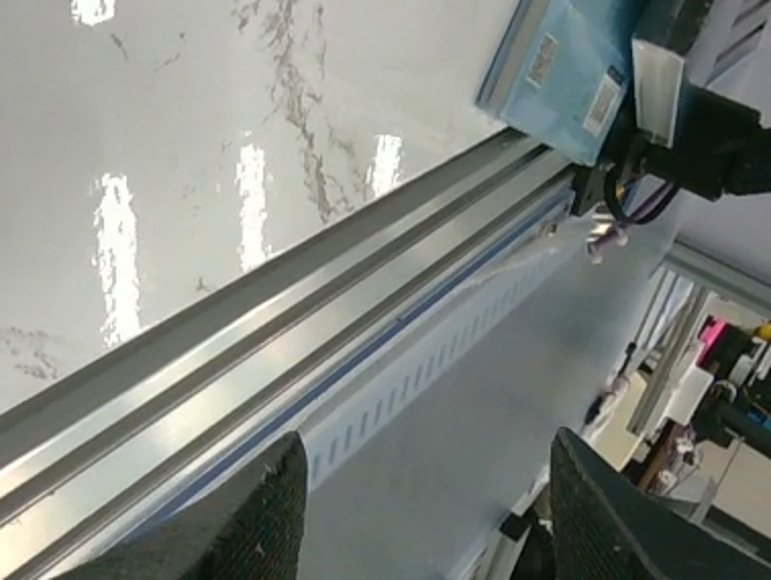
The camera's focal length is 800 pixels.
**Question:** What is the distance that the fingertips are from the barcode sticker @ x=545, y=60?
**Answer:** Around 0.221m.

